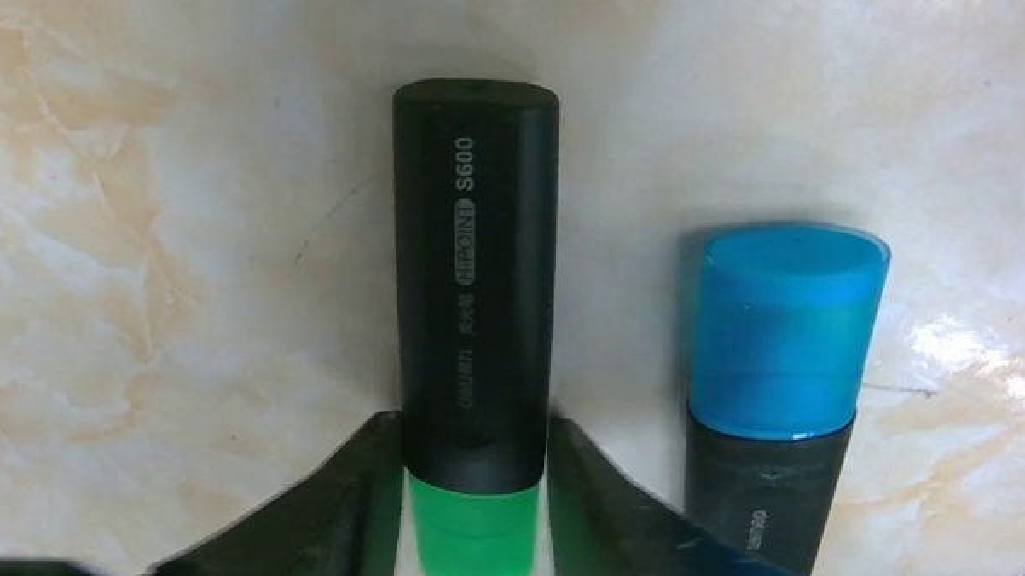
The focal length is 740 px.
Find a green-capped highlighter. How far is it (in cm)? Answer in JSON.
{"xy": [476, 128], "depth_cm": 10.3}
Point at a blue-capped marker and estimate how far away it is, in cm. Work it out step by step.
Pixel: (792, 275)
Opposite edges: (691, 371), (854, 408)
Apparent size = sqrt((854 - 691)**2 + (408 - 371)**2) = 167 px
Real size ~ 2.6 cm
Distance = focal length * real size / apparent size = 740 * 2.6 / 167 = 11.5 cm
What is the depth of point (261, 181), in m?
0.125
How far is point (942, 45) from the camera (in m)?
0.098
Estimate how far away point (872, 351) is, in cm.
12.8
